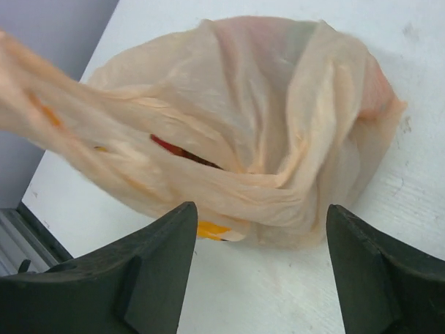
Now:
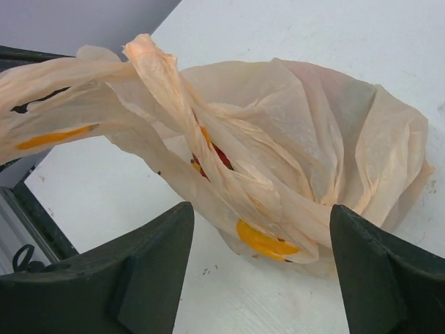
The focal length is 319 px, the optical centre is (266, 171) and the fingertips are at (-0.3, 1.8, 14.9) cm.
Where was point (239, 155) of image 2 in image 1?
[109, 134]
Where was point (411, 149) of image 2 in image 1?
[341, 88]
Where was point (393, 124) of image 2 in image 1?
[316, 63]
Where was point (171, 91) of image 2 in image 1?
out of view
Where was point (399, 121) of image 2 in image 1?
[322, 58]
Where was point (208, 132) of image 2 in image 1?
[59, 112]
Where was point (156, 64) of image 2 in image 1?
out of view
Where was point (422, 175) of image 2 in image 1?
[393, 113]
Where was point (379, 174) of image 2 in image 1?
[306, 126]
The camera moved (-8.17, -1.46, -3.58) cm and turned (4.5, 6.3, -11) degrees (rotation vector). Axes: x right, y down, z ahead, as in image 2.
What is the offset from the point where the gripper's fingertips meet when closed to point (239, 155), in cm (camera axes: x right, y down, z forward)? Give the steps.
Match in image 1: (109, 134)
Lens distortion: small
Corrected for the turn = (109, 134) rotated by (-4.5, -6.3, 11) degrees = (73, 123)
Shift in x = 73 − 239 = -166 px
Pixels from centre = 73 − 266 = -193 px
Depth = (focal length × move right − pixels from centre × move ahead) ÷ shift = (319 × (-8.17) − (-193) × (-3.58)) ÷ (-166) = (-2606.23 − 690.94) ÷ (-166) = -3297.17 ÷ (-166) = 19.9 cm
Right of the camera = (x − centre x) × depth ÷ focal length = (239 − 266) × 19.9 ÷ 319 = -1.7 cm
Down from the camera = (y − centre y) × depth ÷ focal length = (155 − 171) × 19.9 ÷ 319 = -1.0 cm
Offset = (right, down, depth) − fingertips = (-1.7, -1.0, 19.9) − (-0.3, 1.8, 14.9) = (-1.4, -2.8, 5.0) cm
If I closed now, would that point be between the fingertips? no
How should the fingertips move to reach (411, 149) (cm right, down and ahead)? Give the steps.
Match in image 1: (341, 88)
Lens distortion: small
Corrected for the turn = (341, 88) rotated by (-4.5, -6.3, 11) degrees = (316, 127)
Shift in x = 316 − 411 = -95 px
Pixels from centre = 316 − 266 = 50 px
Depth = (focal length × move right − pixels from centre × move ahead) ÷ shift = (319 × (-8.17) − 50 × (-3.58)) ÷ (-95) = (-2606.23 − (-179)) ÷ (-95) = -2427.23 ÷ (-95) = 25.5 cm
Right of the camera = (x − centre x) × depth ÷ focal length = (411 − 266) × 25.5 ÷ 319 = 11.6 cm
Down from the camera = (y − centre y) × depth ÷ focal length = (149 − 171) × 25.5 ÷ 319 = -1.8 cm
Offset = (right, down, depth) − fingertips = (11.6, -1.8, 25.5) − (-0.3, 1.8, 14.9) = (11.9, -3.6, 10.6) cm
If I closed now, would that point be between the fingertips? no
